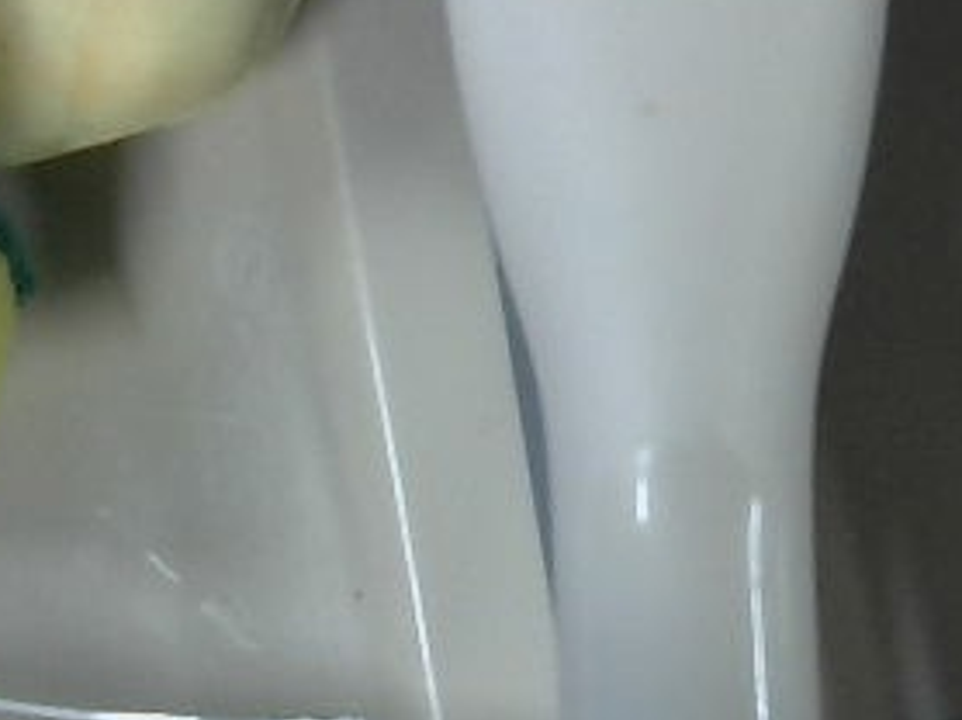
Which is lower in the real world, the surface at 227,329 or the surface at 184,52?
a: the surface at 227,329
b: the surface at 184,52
a
